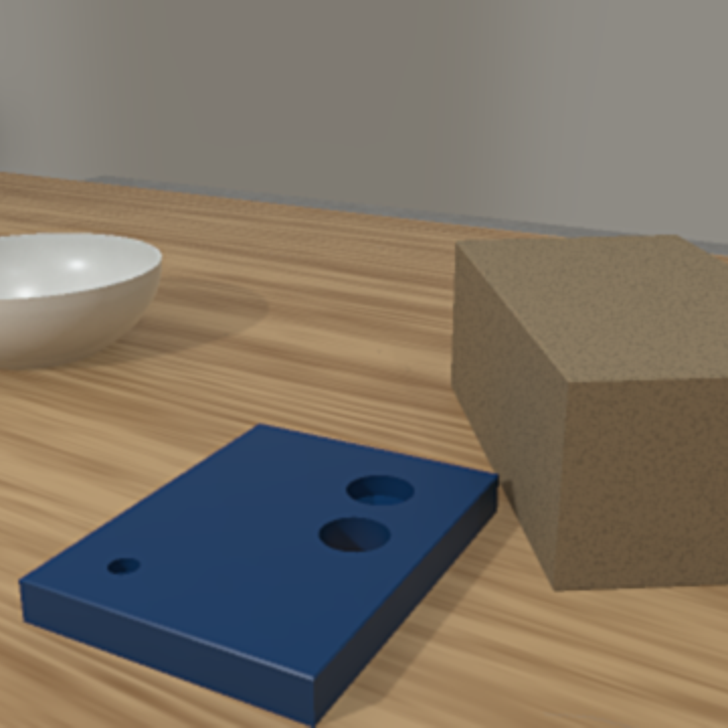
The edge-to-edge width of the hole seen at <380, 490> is 0.8 in.
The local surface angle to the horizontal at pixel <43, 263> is 67 deg.
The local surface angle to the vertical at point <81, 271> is 30 deg.
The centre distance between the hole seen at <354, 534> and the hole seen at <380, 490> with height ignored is 1.1 in.
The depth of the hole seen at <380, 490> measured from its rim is 0.3 in.
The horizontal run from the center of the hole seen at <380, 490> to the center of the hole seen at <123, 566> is 3.2 in.
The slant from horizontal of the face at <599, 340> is 0 deg.
